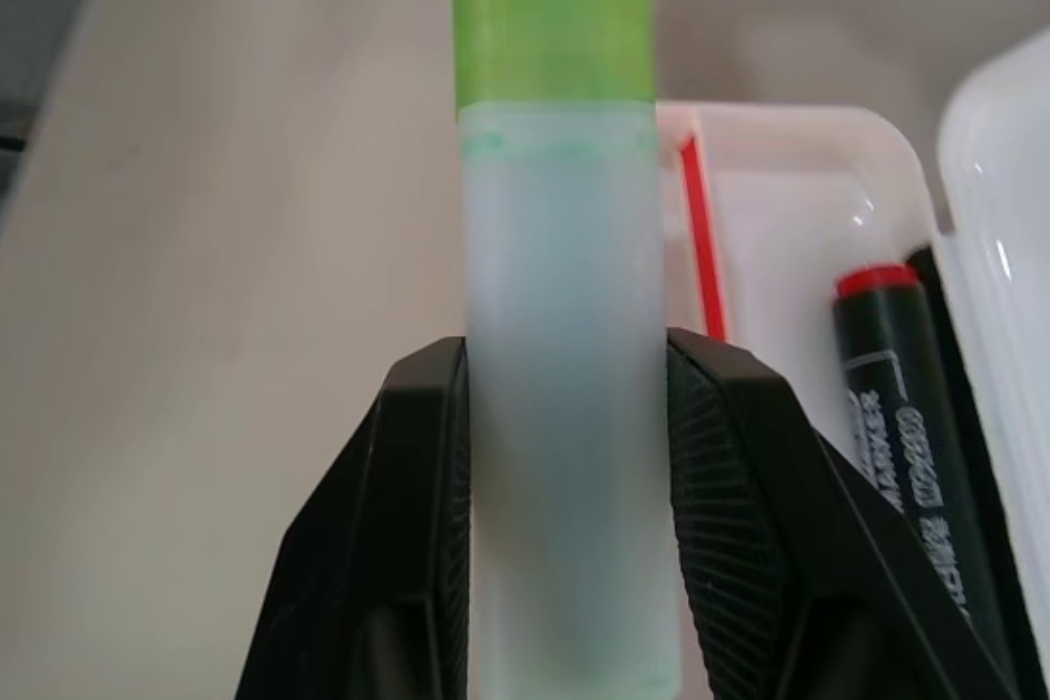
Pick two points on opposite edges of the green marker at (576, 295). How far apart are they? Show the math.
True size ≈ 2.4 cm
Opposite edges: (468, 300), (662, 292)
Size in pixels = √((662 - 468)² + (300 - 292)²) = 194 px
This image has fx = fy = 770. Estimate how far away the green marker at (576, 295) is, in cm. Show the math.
Depth = focal length · true size / size in pixels = 770 · 2.4 / 194 = 9.5 cm
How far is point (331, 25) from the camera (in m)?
0.200
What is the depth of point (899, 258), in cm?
17.5
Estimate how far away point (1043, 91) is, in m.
0.158
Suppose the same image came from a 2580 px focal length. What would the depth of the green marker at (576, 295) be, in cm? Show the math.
Depth = focal length · true size / size in pixels = 2580 · 2.4 / 194 = 31.9 cm
